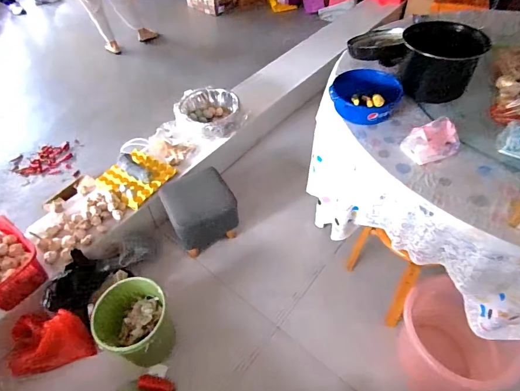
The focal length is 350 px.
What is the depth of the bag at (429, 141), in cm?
92.7
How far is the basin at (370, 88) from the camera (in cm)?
107.1
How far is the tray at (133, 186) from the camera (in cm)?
168.2
